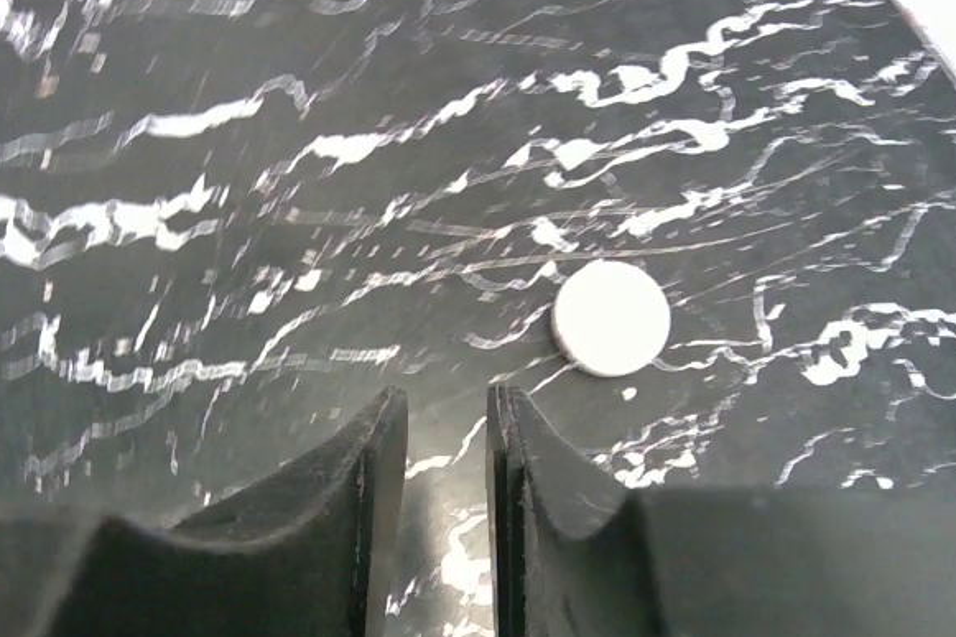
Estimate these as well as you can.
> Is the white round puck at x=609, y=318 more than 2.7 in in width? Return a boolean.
False
